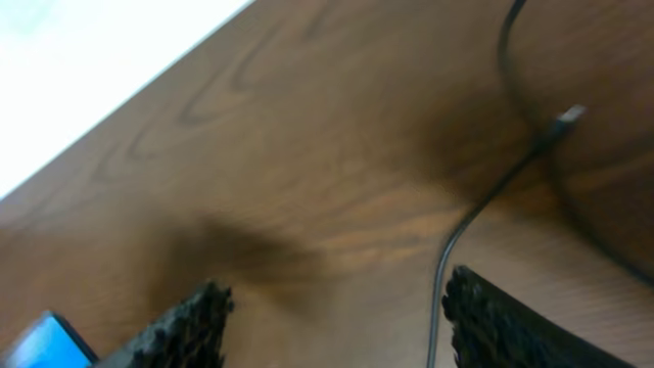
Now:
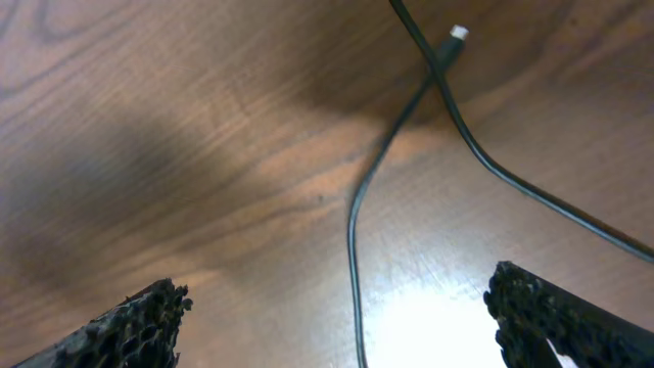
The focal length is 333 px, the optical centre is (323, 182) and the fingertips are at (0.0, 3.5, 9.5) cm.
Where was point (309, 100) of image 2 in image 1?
[423, 155]
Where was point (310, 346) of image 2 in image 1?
out of view
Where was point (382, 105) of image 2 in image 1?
[486, 170]
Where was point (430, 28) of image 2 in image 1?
[542, 109]
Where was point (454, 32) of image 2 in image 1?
[566, 113]
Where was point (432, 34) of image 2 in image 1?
[545, 113]
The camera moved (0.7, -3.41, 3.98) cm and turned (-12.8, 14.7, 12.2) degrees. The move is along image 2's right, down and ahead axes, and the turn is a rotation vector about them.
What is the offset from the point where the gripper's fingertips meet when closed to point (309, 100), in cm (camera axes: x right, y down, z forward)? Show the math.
In image 1: (423, 155)
Lens distortion: small
Corrected for the turn = (423, 155) rotated by (12.8, -14.7, -12.2) degrees = (322, 68)
Parallax in y = 68 - 100 = -32 px
Pixels from centre = 68 - 182 = -114 px
Depth = (focal length · move down - pixels from centre · move ahead) / parallax = (333 · (-3.41) - (-114) · 3.98) / (-32) = (-1135.53 - (-453.72)) / (-32) = -681.81 / (-32) = 21.3 cm
Right of the camera = (x - centre x) · depth / focal length = (309 - 323) · 21.3 / 333 = -0.9 cm
Down from the camera = (y - centre y) · depth / focal length = (100 - 182) · 21.3 / 333 = -5.2 cm
From the fingertips = (right, down, depth) - fingertips = (-0.9, -5.2, 21.3) - (0.0, 3.5, 9.5) = (-0.9, -8.7, 11.8) cm
Between the fingers? no
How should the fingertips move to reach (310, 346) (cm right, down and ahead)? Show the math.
In image 1: out of view, so can't triangulate
Depth ≈ 22.6 cm
Right of the camera = (x - centre x) · depth / focal length = (310 - 323) · 22.6 / 333 = -0.9 cm
Down from the camera = (y - centre y) · depth / focal length = (346 - 182) · 22.6 / 333 = 11.1 cm
From the fingertips = (right, down, depth) - fingertips = (-0.9, 11.1, 22.6) - (0.0, 3.5, 9.5) = (-0.9, 7.6, 13.1) cm
Between the fingers? no
